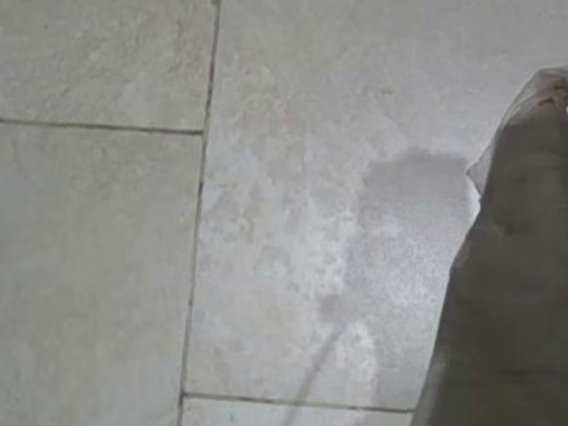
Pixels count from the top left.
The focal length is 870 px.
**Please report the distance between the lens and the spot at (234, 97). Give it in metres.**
Roughly 0.703 m from the viewpoint.

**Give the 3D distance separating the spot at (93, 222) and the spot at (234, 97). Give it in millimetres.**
About 148 mm, straight-line.

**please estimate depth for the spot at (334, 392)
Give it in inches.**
I'd estimate 26.4 in.

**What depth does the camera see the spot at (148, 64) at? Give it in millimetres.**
It's roughly 724 mm from the lens.

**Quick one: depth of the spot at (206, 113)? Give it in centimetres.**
Somewhere near 70.8 cm.

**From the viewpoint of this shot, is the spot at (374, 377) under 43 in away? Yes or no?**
Yes

